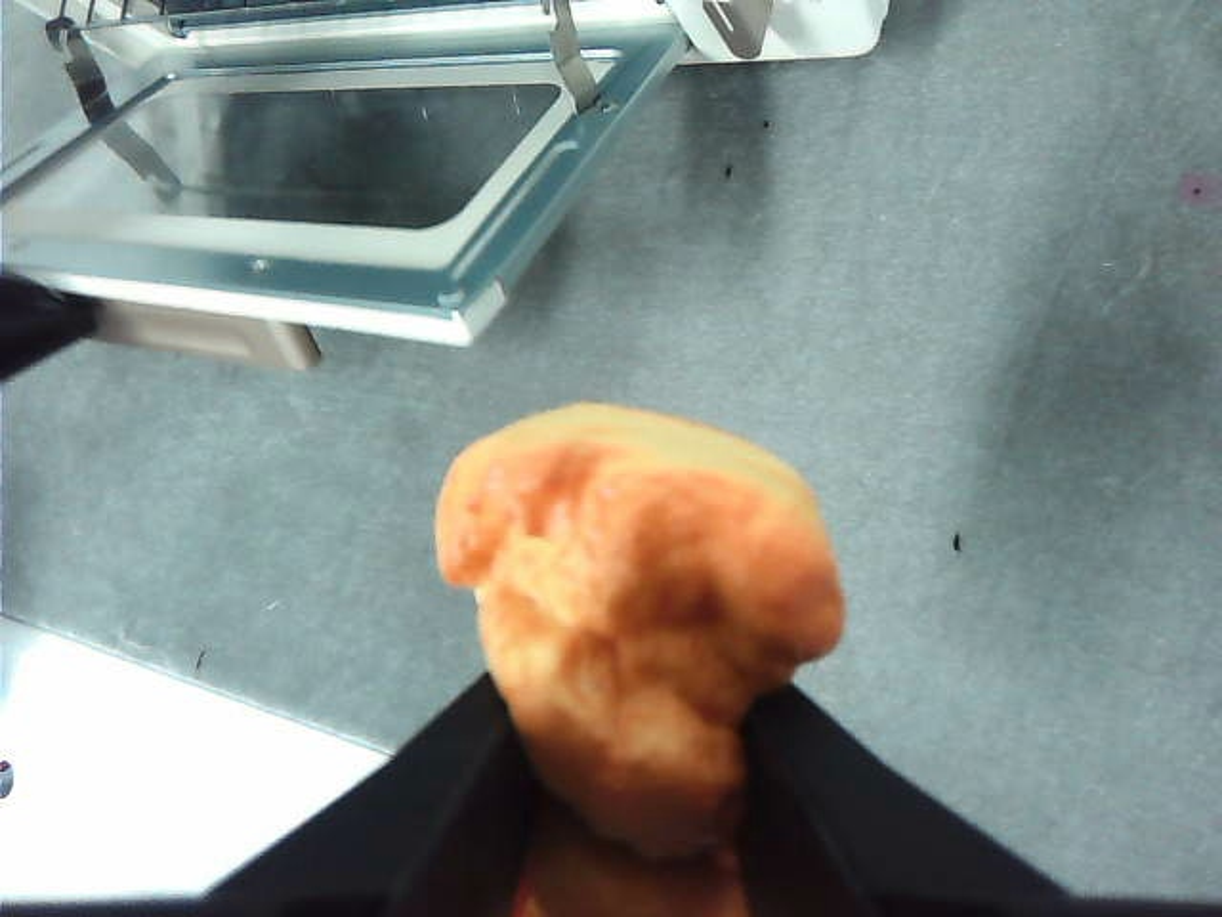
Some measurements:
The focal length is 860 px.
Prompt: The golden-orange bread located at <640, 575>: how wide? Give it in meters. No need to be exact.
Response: 0.04

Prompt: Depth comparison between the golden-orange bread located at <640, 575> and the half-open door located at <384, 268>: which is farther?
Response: half-open door

